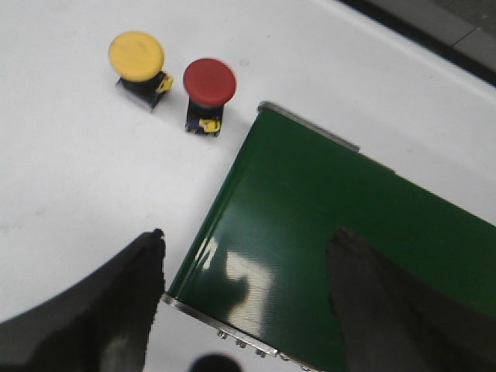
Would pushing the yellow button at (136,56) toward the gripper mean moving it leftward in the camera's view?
no

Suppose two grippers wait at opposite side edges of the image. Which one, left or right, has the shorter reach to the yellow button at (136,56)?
left

